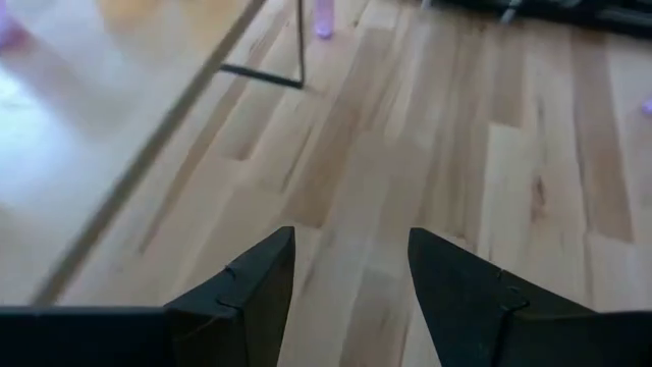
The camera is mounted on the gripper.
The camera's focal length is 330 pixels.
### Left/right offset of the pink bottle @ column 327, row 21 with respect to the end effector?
13 mm left

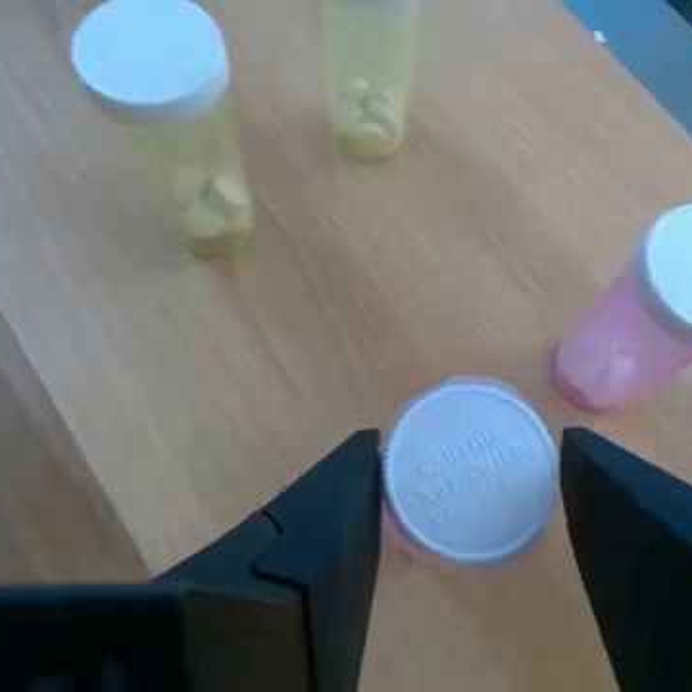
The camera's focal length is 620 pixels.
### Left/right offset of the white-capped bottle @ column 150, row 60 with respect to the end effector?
59 mm left

